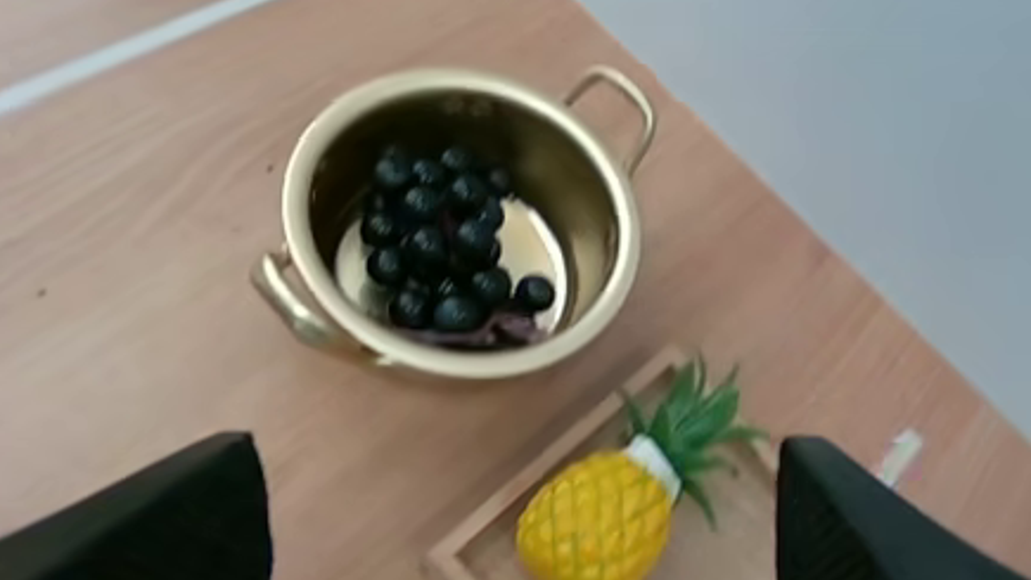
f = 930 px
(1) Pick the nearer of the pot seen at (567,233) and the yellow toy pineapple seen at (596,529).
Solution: the yellow toy pineapple
